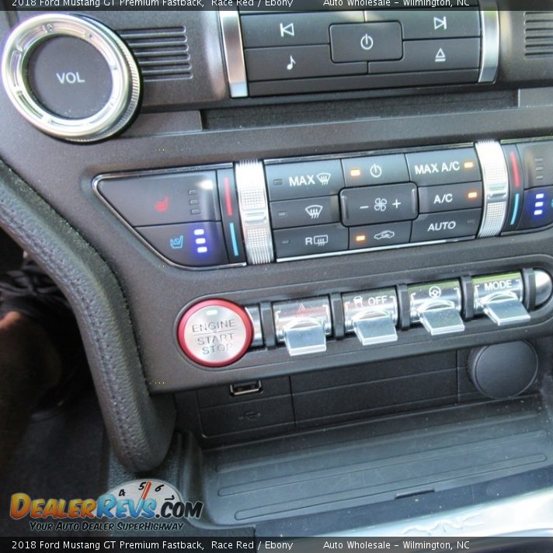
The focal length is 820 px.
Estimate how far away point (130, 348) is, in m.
0.371
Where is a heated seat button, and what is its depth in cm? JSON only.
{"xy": [163, 197], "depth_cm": 35.2}
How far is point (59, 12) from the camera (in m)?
0.322
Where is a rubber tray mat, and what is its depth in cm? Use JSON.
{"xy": [384, 460], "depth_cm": 43.8}
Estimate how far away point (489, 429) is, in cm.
45.6
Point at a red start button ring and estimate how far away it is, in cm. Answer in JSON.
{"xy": [215, 332], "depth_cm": 37.6}
